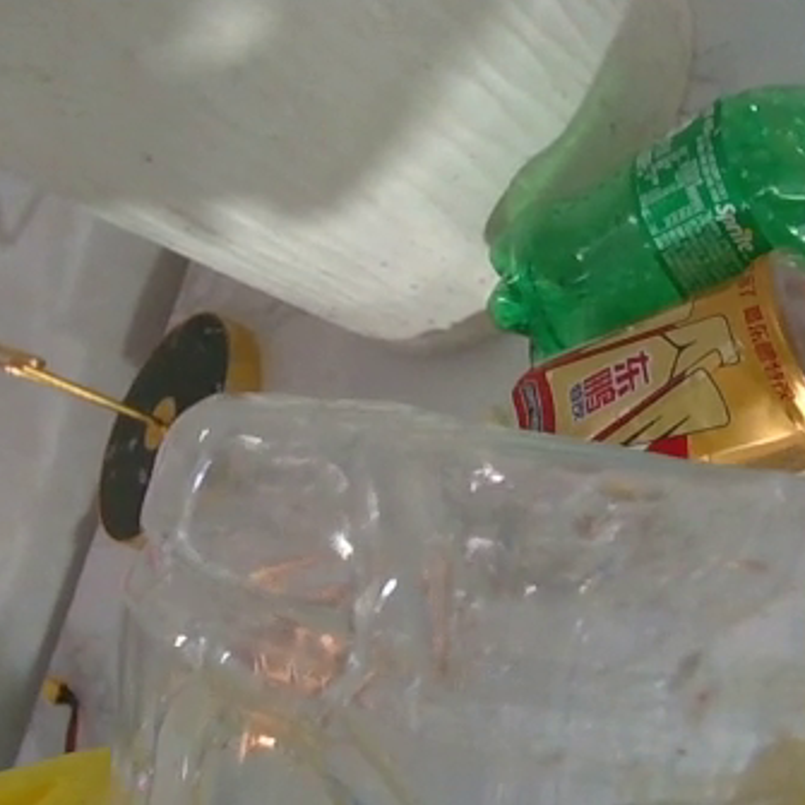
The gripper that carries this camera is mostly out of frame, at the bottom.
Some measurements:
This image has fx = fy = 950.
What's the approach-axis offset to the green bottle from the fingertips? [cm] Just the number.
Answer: 20.2
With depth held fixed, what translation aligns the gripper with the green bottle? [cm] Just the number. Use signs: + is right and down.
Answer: [7.9, -2.0]
